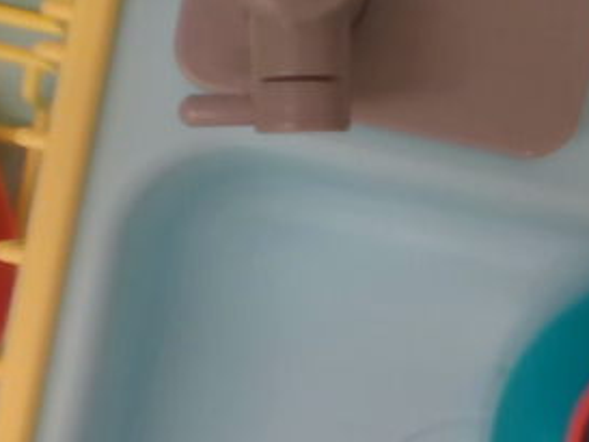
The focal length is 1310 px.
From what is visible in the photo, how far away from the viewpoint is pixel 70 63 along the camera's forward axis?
10.82 inches

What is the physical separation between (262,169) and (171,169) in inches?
1.34

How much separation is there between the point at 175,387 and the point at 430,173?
10.1cm

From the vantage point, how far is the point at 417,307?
343 millimetres

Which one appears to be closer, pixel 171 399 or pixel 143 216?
pixel 143 216

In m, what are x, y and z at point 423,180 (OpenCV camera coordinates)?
(0.028, -0.009, 0.283)

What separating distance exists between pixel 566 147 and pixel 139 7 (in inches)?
3.72

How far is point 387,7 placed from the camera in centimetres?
26.3

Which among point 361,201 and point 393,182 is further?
point 361,201

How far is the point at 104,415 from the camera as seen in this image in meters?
0.308

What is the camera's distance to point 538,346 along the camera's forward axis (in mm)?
332

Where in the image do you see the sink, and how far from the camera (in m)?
[225,326], 0.344 m

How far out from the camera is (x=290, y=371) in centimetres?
34.4

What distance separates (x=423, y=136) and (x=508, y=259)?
0.282ft

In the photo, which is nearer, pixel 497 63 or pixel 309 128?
pixel 309 128

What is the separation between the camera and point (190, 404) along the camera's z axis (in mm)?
344

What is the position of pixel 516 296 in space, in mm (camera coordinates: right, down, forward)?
(58, 20, 342)

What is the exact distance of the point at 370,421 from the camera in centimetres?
34.4
